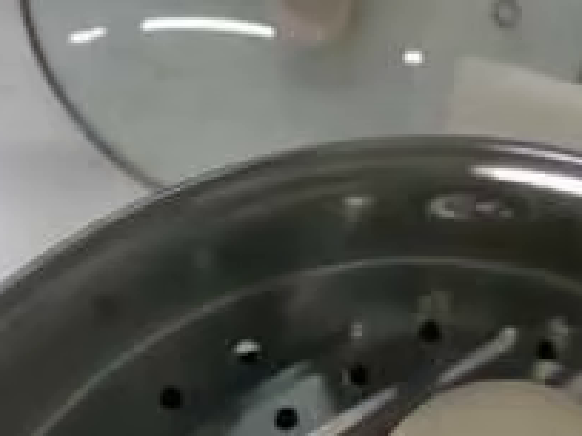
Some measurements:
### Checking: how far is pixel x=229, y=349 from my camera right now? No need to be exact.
Roughly 0.27 metres.

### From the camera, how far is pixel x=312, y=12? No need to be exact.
Pixel x=312, y=12 sits about 0.44 metres away.

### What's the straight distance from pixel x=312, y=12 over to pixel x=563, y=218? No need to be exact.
0.22 metres or so.

